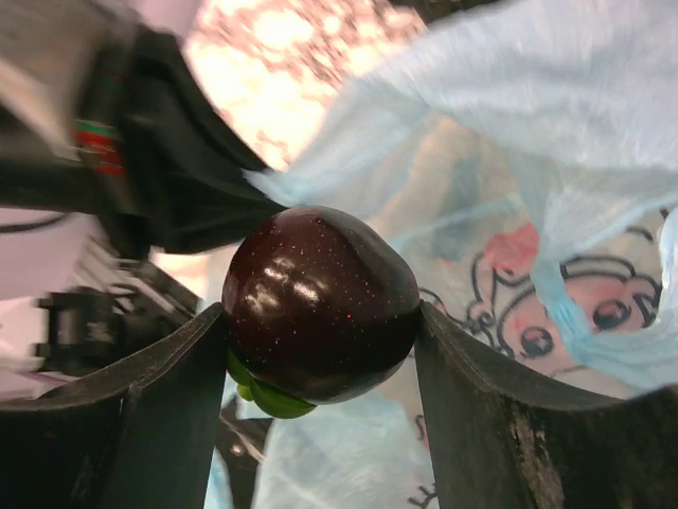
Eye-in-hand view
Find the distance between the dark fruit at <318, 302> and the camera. 11.4 centimeters
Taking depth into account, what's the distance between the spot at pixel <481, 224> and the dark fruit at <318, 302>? 25.6 centimeters
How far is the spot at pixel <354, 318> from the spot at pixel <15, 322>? 41.2 centimeters
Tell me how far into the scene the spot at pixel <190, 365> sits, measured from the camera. 10.0 centimeters
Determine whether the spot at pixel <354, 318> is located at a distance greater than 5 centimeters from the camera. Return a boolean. True
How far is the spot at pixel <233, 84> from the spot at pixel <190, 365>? 54.3 centimeters
